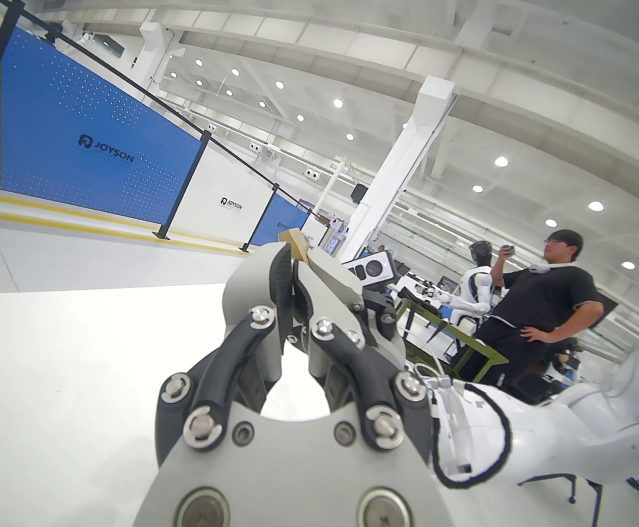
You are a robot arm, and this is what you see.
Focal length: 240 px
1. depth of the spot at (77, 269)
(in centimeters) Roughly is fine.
133 cm
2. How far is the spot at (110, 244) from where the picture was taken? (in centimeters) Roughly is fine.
176 cm
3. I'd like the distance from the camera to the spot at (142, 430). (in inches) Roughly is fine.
10 in
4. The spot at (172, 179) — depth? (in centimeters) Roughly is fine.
225 cm
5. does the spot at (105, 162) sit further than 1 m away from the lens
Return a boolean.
true
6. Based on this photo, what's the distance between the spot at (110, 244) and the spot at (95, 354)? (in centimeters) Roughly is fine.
190 cm
